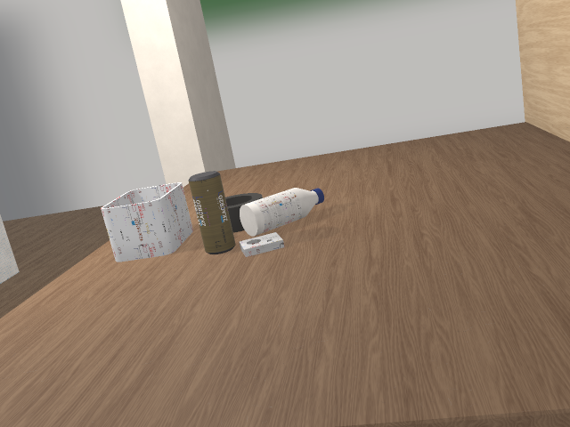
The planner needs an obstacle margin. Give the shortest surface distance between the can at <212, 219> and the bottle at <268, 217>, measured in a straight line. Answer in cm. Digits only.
4

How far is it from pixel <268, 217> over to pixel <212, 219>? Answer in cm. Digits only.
11

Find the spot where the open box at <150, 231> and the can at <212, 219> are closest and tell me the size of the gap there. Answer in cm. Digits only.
7

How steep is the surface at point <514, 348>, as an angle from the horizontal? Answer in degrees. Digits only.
0

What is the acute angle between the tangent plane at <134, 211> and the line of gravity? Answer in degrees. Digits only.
0

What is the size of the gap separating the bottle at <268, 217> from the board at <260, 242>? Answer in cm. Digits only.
3

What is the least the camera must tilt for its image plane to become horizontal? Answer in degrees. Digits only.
76

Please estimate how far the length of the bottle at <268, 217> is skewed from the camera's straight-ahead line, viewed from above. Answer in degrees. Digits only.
58

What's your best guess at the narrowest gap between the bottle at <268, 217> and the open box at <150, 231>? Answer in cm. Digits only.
12

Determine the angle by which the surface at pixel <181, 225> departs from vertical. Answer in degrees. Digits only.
0

